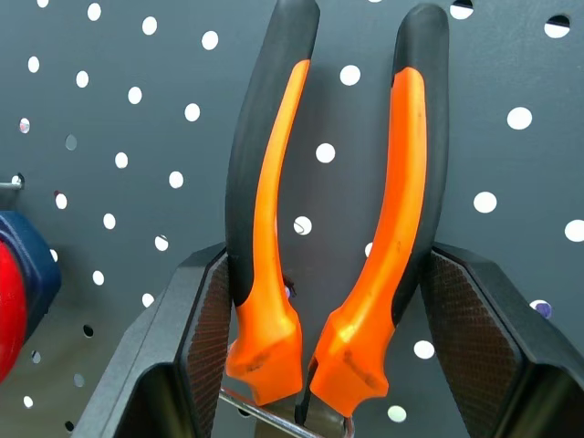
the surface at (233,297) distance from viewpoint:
0.088 metres.
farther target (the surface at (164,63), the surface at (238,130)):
The surface at (164,63).
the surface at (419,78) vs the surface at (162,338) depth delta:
0.022 metres.
